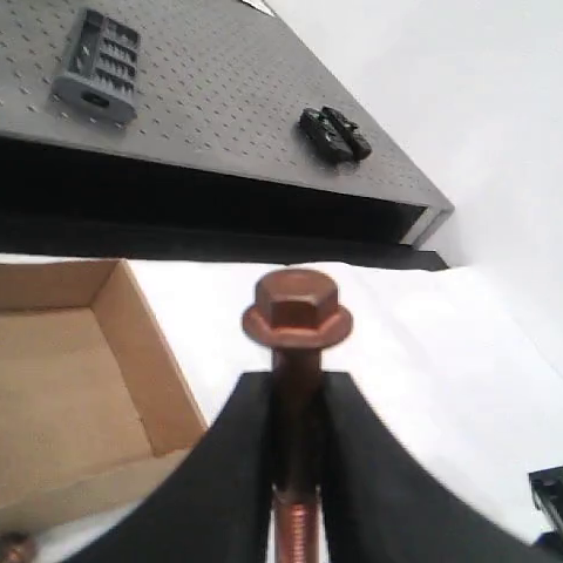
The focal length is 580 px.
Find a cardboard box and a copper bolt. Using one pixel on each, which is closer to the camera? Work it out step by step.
Cardboard box: pixel (46, 358), depth ≈ 36.5 cm
Copper bolt: pixel (9, 544), depth ≈ 26.7 cm
Depths: 26.7 < 36.5
Answer: copper bolt
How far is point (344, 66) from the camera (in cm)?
102.8
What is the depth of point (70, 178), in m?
0.477
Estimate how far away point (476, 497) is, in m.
0.494
